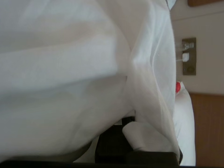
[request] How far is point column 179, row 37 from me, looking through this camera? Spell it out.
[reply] one hundred six centimetres
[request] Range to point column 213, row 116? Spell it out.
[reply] one hundred four centimetres
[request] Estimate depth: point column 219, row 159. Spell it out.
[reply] one hundred seven centimetres
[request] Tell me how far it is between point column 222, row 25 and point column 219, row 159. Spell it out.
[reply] ninety-three centimetres
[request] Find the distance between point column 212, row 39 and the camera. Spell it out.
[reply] ninety-five centimetres
